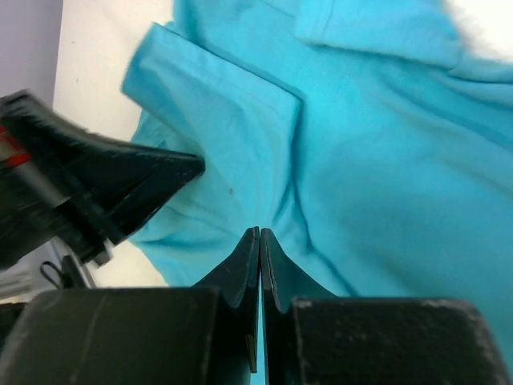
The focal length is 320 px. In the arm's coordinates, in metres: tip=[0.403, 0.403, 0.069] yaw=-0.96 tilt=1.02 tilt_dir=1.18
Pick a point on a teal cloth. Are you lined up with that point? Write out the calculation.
Teal cloth: pixel (349, 130)
Where the gripper would land if lowered straight down: (309, 224)
Offset right in the picture ≈ 0.026 m
Offset up in the picture ≈ 0.050 m
Picture right, in the arm's axes = (cos(yaw), sin(yaw)) = (cos(-0.96), sin(-0.96)) = (0.574, -0.819)
Picture up, in the arm's axes = (-sin(yaw), cos(yaw)) = (0.819, 0.574)
Move = offset right × picture right + offset up × picture up = 0.026 × (0.574, -0.819) + 0.050 × (0.819, 0.574) = (0.056, 0.007) m
Goal = tip + move = (0.403, 0.403) + (0.056, 0.007) = (0.459, 0.410) m
Distance to move = √(0.056² + 0.007²) = 0.056 m
Lined up (within 0.02 m)? 0.056 ≥ 0.02, so no
